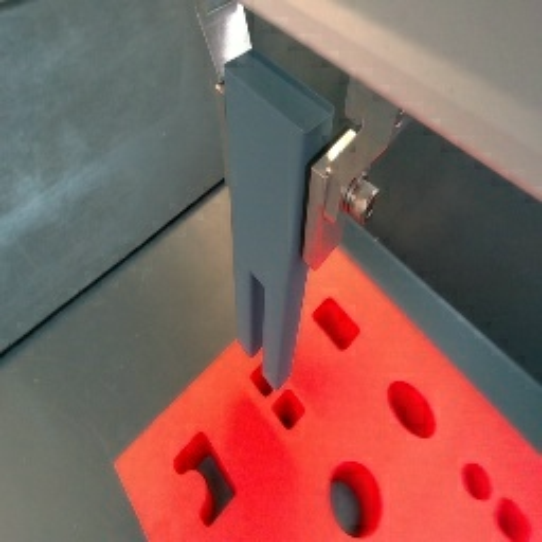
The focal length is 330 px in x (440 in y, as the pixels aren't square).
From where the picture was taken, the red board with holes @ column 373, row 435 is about 23.9 centimeters away.
